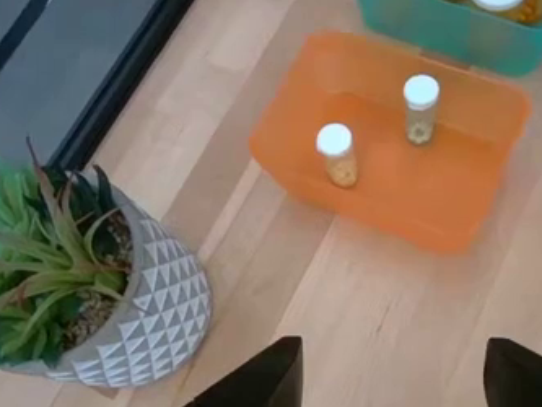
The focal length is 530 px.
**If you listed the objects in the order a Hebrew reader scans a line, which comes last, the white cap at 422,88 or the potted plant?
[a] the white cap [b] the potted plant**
[b]

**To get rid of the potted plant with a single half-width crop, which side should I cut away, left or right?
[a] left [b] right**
[a]

